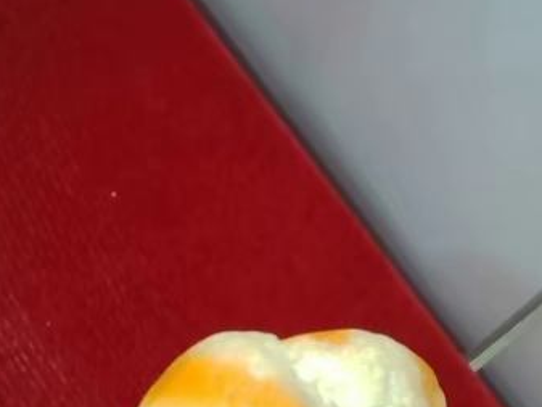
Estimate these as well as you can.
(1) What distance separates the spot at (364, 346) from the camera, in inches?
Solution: 9.0
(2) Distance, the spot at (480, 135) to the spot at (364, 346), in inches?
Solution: 2.5
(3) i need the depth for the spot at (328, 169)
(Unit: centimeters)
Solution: 29.9
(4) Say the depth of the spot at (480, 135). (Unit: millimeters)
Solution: 250
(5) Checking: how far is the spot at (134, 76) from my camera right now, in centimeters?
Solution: 28.5
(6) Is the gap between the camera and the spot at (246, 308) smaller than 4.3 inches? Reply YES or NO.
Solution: NO
